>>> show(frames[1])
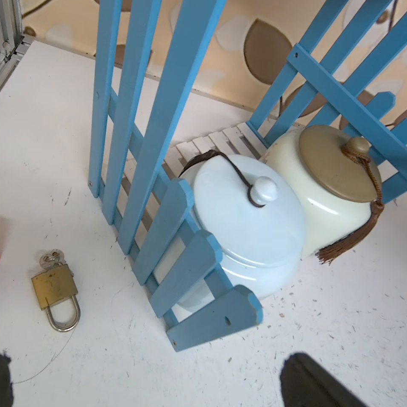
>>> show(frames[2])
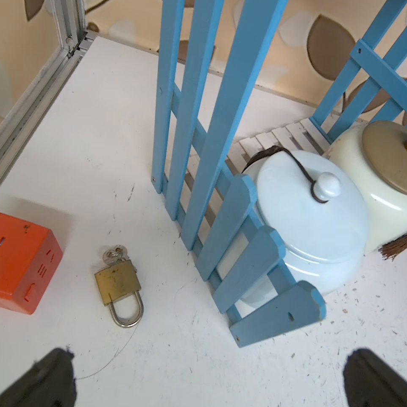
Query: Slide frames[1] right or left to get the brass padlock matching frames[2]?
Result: Right.
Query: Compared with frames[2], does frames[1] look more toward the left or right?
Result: Right.
